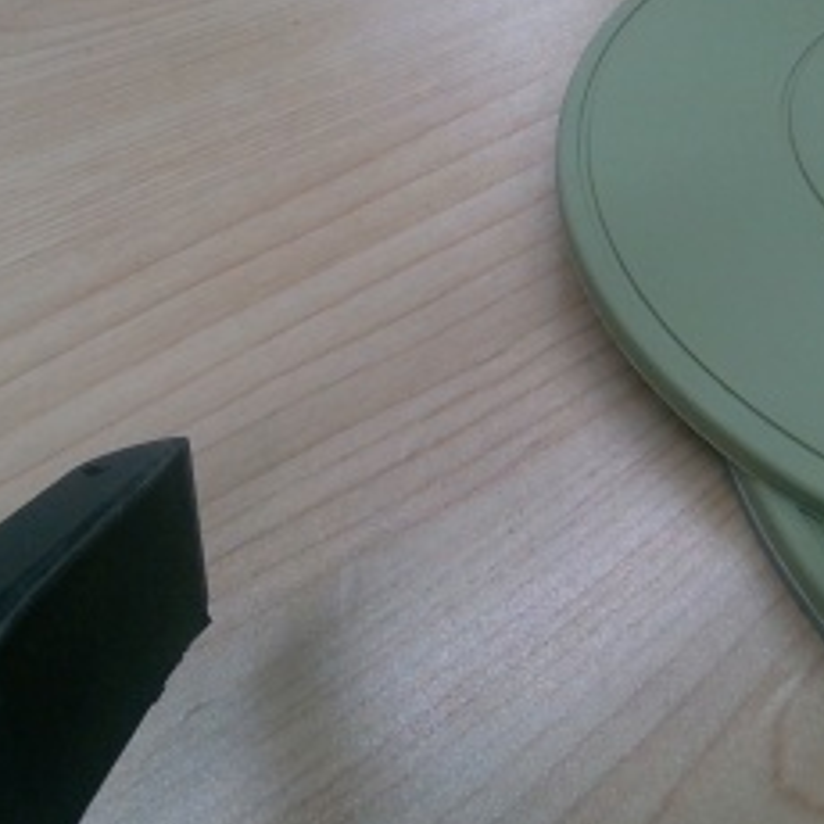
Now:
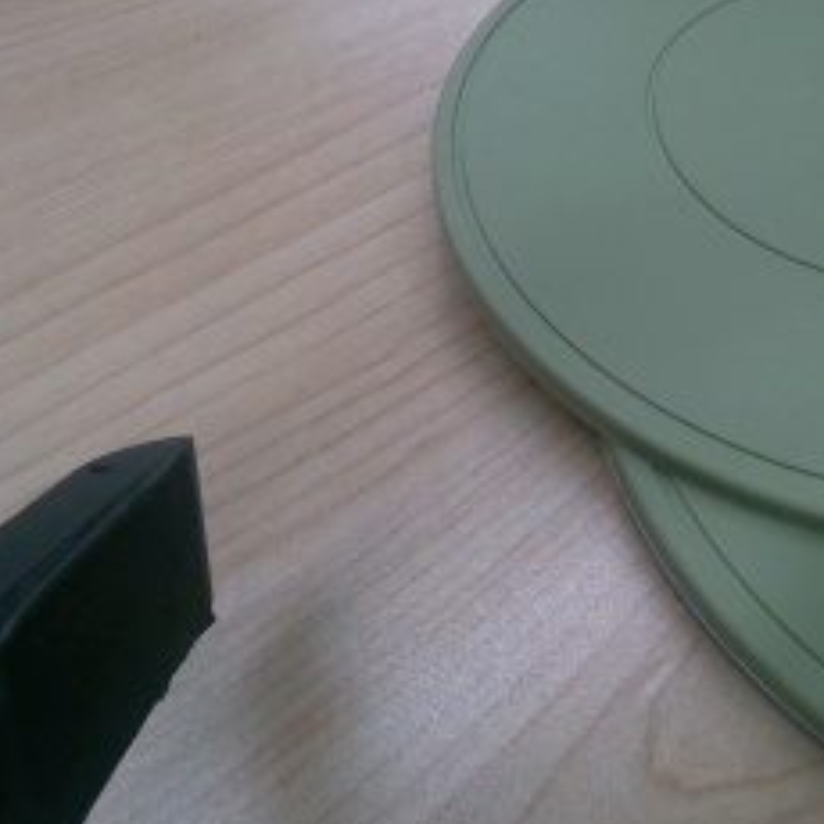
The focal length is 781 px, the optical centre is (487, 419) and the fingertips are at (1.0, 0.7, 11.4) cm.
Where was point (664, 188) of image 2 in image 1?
[788, 187]
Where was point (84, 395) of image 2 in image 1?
[194, 381]
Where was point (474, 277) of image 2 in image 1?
[588, 264]
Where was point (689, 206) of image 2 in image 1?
[818, 210]
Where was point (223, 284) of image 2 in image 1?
[331, 274]
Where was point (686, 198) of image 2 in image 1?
[814, 203]
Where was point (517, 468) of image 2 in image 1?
[635, 471]
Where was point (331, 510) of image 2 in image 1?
[446, 506]
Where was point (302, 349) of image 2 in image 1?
[413, 342]
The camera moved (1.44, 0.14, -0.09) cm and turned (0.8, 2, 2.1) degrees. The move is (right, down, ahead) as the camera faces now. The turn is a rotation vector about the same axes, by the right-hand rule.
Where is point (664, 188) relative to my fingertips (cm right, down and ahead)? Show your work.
In image 1: (788, 187)
Lens distortion: small
Without the rotation = (788, 187) rotated by (-0.8, -2, -2.1) degrees = (748, 191)
Shift in x = 748 − 664 = 84 px
Pixels from centre = 748 − 487 = 261 px
Depth = (focal length × move right − pixels from centre × move ahead) ÷ shift = (781 × 1.44 − 261 × (-0.09)) ÷ 84 = (1124.64 − (-23.49)) ÷ 84 = 1148.13 ÷ 84 = 13.7 cm
Right of the camera = (x − centre x) × depth ÷ focal length = (664 − 487) × 13.7 ÷ 781 = 3.1 cm
Down from the camera = (y − centre y) × depth ÷ focal length = (188 − 419) × 13.7 ÷ 781 = -4.1 cm
Offset = (right, down, depth) − fingertips = (3.1, -4.1, 13.7) − (1.0, 0.7, 11.4) = (2.1, -4.8, 2.3) cm
Between the fingers? no
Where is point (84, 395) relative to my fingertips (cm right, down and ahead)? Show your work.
In image 1: (194, 381)
Lens distortion: small
Without the rotation = (194, 381) rotated by (-0.8, -2, -2.1) degrees = (162, 403)
Shift in x = 162 − 84 = 78 px
Pixels from centre = 162 − 487 = -325 px
Depth = (focal length × move right − pixels from centre × move ahead) ÷ shift = (781 × 1.44 − (-325) × (-0.09)) ÷ 78 = (1124.64 − 29.25) ÷ 78 = 1095.39 ÷ 78 = 14.0 cm
Right of the camera = (x − centre x) × depth ÷ focal length = (84 − 487) × 14.0 ÷ 781 = -7.2 cm
Down from the camera = (y − centre y) × depth ÷ focal length = (395 − 419) × 14.0 ÷ 781 = -0.4 cm
Offset = (right, down, depth) − fingertips = (-7.2, -0.4, 14.0) − (1.0, 0.7, 11.4) = (-8.2, -1.1, 2.6) cm
Between the fingers? no
